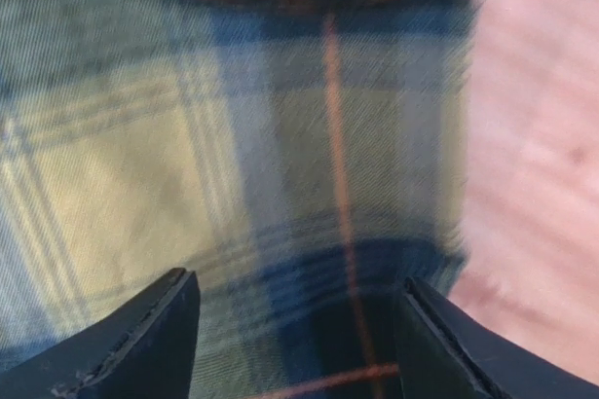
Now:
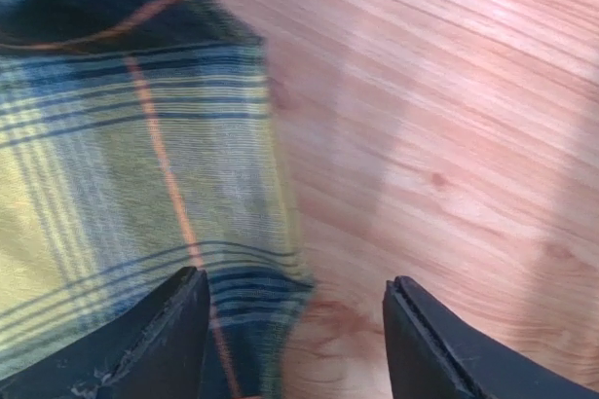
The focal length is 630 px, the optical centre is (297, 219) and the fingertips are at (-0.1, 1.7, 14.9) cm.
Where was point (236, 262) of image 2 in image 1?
[386, 232]
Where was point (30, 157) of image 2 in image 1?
[200, 115]
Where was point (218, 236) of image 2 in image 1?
[374, 205]
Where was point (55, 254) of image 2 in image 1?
[211, 216]
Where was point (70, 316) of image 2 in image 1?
[220, 280]
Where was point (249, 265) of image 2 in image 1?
[399, 235]
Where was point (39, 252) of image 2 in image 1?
[197, 213]
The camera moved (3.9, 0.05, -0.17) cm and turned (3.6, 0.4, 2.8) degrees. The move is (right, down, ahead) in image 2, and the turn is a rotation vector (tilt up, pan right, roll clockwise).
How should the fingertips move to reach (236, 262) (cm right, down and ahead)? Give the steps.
Same point in image 1: (386, 232)
Lens distortion: small
Without the rotation = (386, 232) rotated by (-3.6, -0.4, -2.8) degrees = (383, 267)
Parallax in x = 383 - 236 = 147 px
Pixels from centre = 383 - 297 = 86 px
Depth = (focal length * move right - pixels from centre * move ahead) / parallax = (630 * 3.9 - 86 * (-0.17)) / 147 = (2457 - (-14.62)) / 147 = 2471.62 / 147 = 16.8 cm
Right of the camera = (x - centre x) * depth / focal length = (236 - 297) * 16.8 / 630 = -1.6 cm
Down from the camera = (y - centre y) * depth / focal length = (262 - 219) * 16.8 / 630 = 1.1 cm
Offset = (right, down, depth) - fingertips = (-1.6, 1.1, 16.8) - (-0.1, 1.7, 14.9) = (-1.5, -0.6, 1.9) cm
Would closing now pinch that exact spot? no
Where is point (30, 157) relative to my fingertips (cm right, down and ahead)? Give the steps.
Same point in image 1: (200, 115)
Lens distortion: small
Without the rotation = (200, 115) rotated by (-3.6, -0.4, -2.8) degrees = (192, 160)
Parallax in x = 192 - 30 = 162 px
Pixels from centre = 192 - 297 = -105 px
Depth = (focal length * move right - pixels from centre * move ahead) / parallax = (630 * 3.9 - (-105) * (-0.17)) / 162 = (2457 - 17.85) / 162 = 2439.15 / 162 = 15.1 cm
Right of the camera = (x - centre x) * depth / focal length = (30 - 297) * 15.1 / 630 = -6.4 cm
Down from the camera = (y - centre y) * depth / focal length = (157 - 219) * 15.1 / 630 = -1.5 cm
Offset = (right, down, depth) - fingertips = (-6.4, -1.5, 15.1) - (-0.1, 1.7, 14.9) = (-6.3, -3.2, 0.2) cm
Would closing now pinch that exact spot? no
